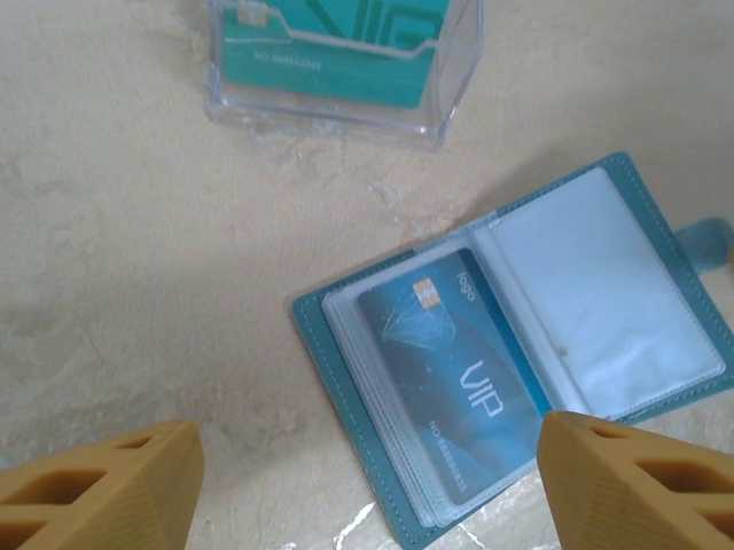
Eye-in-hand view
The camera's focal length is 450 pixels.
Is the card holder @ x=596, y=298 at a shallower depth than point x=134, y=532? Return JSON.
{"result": false}
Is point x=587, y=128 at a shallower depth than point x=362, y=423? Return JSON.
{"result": false}
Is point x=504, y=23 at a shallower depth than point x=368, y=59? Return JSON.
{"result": false}
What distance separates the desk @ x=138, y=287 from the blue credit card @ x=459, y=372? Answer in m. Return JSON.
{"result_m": 0.13}
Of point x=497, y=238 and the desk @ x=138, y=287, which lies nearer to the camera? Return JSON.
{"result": "desk @ x=138, y=287"}
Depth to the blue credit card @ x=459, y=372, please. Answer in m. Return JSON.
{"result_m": 0.17}
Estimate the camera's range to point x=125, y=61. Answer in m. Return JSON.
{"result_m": 0.18}
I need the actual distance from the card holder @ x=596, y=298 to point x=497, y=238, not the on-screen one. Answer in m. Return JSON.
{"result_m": 0.05}
